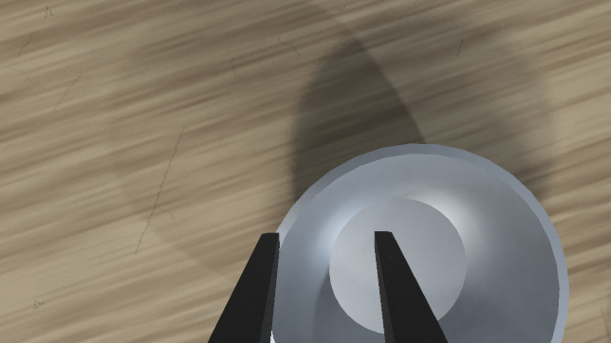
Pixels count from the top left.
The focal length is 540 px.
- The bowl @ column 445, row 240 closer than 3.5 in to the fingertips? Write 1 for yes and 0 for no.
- 1
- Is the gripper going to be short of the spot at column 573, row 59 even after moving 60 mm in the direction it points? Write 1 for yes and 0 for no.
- 1
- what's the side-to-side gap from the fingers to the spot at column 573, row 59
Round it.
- That's 0.09 m to the right.
